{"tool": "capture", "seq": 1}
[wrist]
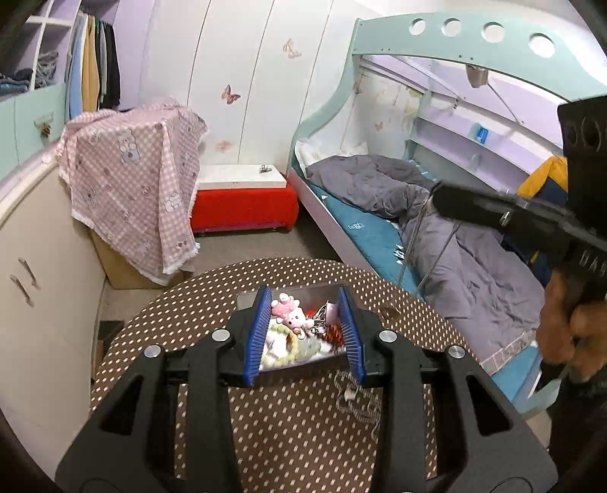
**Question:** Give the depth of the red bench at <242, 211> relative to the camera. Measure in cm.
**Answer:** 139.3

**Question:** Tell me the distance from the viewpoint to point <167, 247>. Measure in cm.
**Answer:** 78.4

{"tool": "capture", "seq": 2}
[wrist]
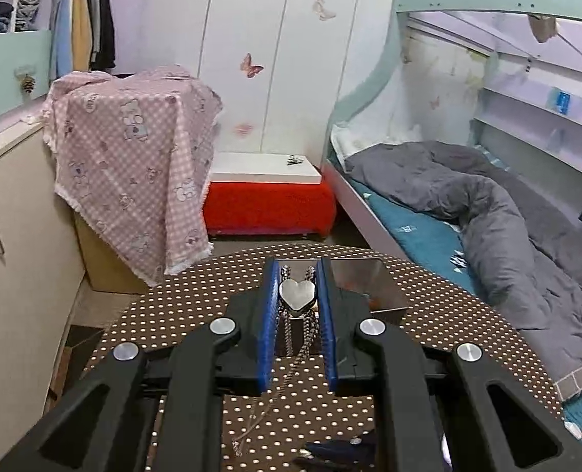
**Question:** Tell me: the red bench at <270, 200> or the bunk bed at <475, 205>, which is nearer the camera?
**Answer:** bunk bed

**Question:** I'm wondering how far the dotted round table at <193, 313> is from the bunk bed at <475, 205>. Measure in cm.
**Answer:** 112.5

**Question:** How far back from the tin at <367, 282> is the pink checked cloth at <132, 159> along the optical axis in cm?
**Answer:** 47.9

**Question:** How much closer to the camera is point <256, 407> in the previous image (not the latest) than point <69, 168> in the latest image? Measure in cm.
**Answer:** 65.0

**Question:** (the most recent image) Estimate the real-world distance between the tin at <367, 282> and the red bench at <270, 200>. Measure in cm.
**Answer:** 116.4

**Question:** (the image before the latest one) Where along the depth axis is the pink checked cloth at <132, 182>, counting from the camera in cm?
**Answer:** 67.7

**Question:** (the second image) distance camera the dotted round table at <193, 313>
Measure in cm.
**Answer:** 36.1

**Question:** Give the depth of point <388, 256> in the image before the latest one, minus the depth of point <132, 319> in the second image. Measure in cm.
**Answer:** 63.1

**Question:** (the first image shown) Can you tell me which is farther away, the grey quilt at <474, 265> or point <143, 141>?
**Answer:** grey quilt at <474, 265>

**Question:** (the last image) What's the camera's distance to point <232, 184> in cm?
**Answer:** 145.9

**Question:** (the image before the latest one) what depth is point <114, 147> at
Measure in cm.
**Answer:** 58.1

